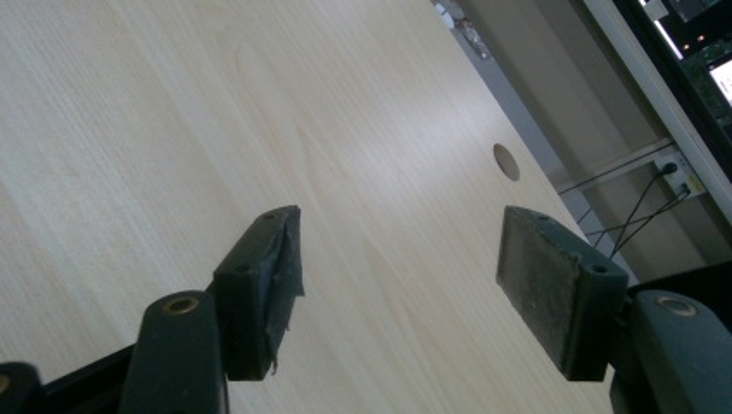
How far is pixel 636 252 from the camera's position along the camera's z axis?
5.634ft

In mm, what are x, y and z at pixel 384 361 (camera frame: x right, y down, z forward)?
(11, 93, 224)

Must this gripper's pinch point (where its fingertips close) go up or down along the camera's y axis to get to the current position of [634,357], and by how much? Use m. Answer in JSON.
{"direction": "down", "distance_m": 0.019}

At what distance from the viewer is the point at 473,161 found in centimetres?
40.1

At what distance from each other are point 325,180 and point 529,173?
0.337 meters

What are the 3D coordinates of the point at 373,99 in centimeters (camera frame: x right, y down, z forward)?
(0.7, -9.4, 32.8)

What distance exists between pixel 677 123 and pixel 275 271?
4.776 ft

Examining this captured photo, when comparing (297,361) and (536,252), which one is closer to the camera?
(536,252)

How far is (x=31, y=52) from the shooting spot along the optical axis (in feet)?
0.554

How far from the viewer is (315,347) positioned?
7.85 inches

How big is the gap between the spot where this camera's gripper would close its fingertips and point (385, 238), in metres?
0.156

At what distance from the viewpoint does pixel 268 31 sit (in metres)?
0.275

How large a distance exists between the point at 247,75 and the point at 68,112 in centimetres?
10.6

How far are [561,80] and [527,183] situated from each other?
1520 millimetres

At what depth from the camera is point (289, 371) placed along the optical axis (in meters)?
0.185

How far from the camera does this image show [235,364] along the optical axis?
0.234 feet

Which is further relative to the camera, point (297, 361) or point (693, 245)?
point (693, 245)

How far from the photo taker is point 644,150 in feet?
5.240

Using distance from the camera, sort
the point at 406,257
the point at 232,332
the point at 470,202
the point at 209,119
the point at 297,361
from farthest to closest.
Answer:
the point at 470,202 → the point at 406,257 → the point at 209,119 → the point at 297,361 → the point at 232,332

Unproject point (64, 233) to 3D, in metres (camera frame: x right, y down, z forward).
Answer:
(-0.121, 0.011, 0.150)

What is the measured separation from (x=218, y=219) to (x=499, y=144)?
0.374 metres

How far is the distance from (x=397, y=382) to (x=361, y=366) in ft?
0.092

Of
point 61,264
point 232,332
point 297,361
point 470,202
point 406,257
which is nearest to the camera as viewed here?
point 232,332

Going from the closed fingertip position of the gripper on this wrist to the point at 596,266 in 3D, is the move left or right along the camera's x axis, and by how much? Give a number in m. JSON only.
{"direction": "right", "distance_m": 0.035}

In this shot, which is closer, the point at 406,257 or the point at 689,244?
the point at 406,257

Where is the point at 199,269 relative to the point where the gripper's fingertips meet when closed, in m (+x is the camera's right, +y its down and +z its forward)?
(-0.088, 0.024, 0.065)

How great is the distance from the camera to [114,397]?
5.9 cm
